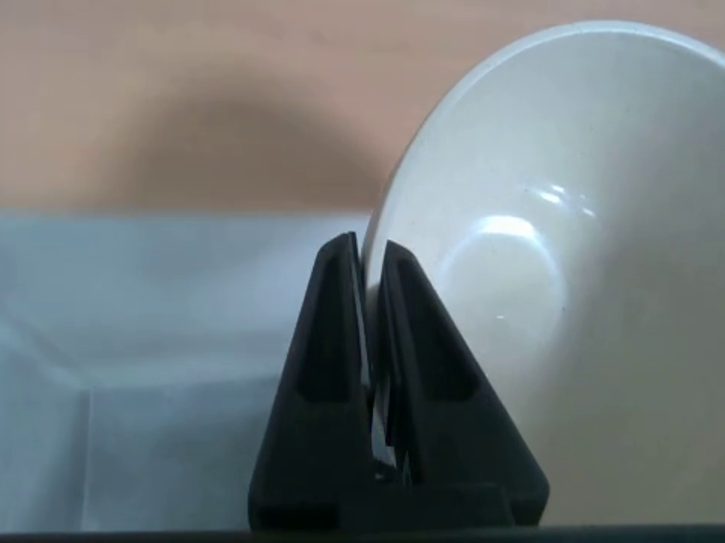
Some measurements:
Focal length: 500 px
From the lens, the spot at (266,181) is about 8.8 inches away.
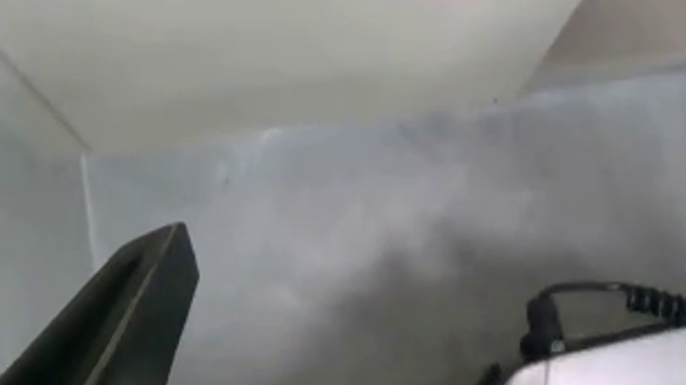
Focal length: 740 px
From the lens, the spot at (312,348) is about 28.1 inches away.
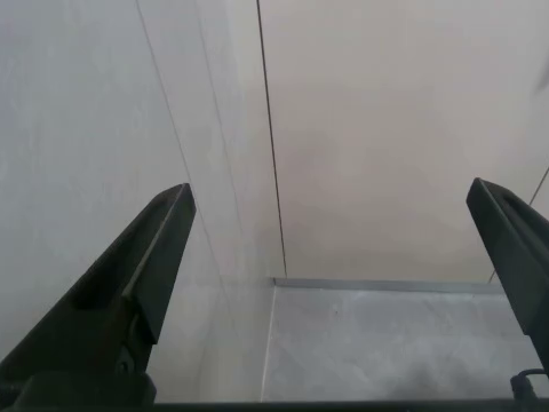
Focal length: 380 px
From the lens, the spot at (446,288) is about 30.0 inches away.
